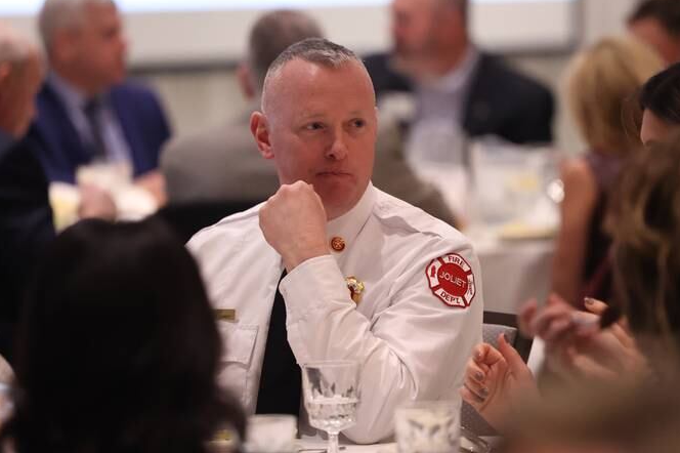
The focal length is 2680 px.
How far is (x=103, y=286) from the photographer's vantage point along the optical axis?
9.23ft

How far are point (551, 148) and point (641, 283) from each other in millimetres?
9453

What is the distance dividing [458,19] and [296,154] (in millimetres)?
7957

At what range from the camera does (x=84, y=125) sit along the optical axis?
1261 cm

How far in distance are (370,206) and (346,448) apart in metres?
0.73

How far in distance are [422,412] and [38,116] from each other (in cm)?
853

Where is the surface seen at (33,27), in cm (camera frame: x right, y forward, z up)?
(-175, 1531, 114)

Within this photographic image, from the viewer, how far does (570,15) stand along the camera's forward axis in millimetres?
16513

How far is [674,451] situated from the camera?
1.68 m

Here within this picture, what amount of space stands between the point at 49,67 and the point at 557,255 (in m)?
3.91

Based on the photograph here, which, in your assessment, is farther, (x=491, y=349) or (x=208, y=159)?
(x=208, y=159)

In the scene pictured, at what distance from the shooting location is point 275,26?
8900 mm

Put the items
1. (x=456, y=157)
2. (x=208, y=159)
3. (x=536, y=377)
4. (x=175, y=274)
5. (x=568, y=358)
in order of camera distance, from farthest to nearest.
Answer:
(x=456, y=157) → (x=208, y=159) → (x=536, y=377) → (x=568, y=358) → (x=175, y=274)

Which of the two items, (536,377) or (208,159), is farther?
(208,159)

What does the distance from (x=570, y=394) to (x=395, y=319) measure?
10.9 ft

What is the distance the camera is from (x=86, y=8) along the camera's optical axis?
12.3 meters

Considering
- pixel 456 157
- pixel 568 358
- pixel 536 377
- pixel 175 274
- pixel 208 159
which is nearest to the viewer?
pixel 175 274

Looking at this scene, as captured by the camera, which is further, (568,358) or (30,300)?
(568,358)

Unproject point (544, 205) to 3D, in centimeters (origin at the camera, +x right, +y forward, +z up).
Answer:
(82, 1074, 8)

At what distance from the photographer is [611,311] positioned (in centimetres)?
376

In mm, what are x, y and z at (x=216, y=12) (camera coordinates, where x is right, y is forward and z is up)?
(-719, 15609, 1244)

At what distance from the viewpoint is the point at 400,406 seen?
394 cm

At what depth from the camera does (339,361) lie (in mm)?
4359
